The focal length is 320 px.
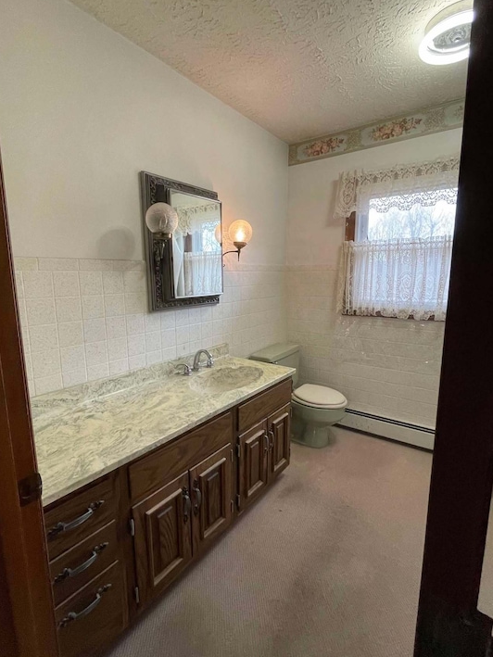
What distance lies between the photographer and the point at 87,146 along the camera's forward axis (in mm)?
1401

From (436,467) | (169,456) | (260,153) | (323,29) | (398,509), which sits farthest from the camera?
(260,153)

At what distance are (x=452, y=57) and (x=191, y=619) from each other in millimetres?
2812

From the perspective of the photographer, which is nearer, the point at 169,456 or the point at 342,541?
the point at 169,456

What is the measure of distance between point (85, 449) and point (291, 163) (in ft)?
8.87

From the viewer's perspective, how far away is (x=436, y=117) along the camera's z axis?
2203 millimetres

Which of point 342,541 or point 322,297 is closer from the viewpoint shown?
point 342,541

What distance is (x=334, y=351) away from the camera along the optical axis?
2.86 m

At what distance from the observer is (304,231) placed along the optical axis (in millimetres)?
2841

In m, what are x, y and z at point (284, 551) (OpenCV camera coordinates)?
(0.19, 1.12, 1.63)

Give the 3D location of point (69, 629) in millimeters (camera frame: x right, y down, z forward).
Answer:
(-551, 937, 986)

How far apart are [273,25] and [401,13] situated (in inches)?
21.8

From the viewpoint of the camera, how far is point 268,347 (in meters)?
2.79

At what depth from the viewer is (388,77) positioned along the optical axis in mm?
1869

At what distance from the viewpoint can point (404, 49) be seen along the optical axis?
5.36ft

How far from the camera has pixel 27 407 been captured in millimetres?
642

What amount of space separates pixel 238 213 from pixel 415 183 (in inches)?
49.6

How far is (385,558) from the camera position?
63.6 inches

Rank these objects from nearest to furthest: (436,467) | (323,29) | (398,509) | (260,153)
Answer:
(436,467), (323,29), (398,509), (260,153)

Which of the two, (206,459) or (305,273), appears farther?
(305,273)

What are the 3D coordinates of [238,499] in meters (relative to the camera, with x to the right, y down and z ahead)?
(-0.04, 0.92, 1.73)

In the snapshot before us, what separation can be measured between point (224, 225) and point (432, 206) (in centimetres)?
144

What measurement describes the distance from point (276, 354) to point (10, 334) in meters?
2.13
